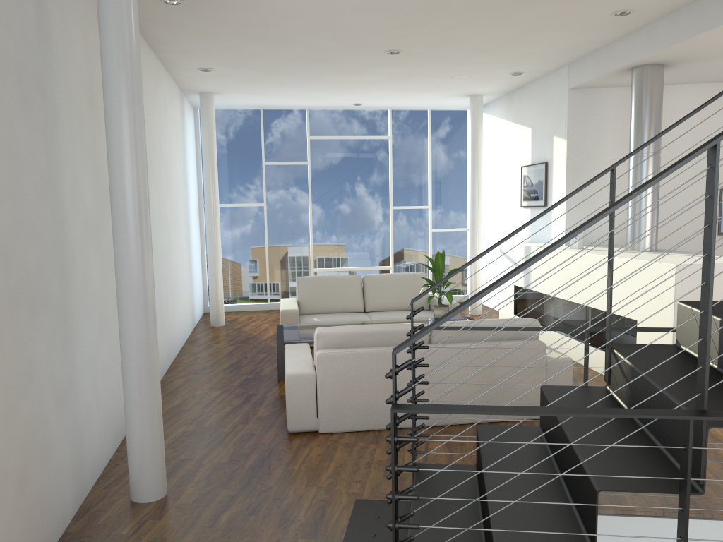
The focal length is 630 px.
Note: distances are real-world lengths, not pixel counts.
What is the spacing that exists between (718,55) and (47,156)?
14.0 feet

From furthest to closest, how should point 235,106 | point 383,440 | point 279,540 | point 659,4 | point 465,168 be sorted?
point 465,168, point 235,106, point 659,4, point 383,440, point 279,540

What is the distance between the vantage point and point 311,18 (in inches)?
156

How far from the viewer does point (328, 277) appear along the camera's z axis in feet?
19.9

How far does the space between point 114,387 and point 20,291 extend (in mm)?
1268

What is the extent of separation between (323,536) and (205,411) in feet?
5.53

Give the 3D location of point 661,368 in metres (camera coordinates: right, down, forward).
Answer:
(0.96, 0.26, 2.01)

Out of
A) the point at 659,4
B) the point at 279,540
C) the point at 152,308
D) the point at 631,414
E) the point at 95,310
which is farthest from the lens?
the point at 659,4

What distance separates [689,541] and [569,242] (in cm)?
349

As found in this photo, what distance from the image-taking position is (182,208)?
19.7ft

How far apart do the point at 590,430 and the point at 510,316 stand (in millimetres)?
4231

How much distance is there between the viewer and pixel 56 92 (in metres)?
2.48

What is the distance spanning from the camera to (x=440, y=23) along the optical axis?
13.6ft

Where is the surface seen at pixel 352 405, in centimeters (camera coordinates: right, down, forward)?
(-5, 63, 336)

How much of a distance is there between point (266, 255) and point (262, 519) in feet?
17.7

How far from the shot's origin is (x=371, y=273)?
7872 millimetres

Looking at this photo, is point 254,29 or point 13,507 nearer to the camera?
point 13,507

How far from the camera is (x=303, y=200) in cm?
764

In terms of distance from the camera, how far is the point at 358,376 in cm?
334

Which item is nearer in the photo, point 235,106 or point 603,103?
point 603,103

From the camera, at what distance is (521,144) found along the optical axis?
6.44m

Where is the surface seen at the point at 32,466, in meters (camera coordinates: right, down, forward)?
(-1.10, 0.60, 2.09)

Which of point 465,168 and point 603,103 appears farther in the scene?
point 465,168
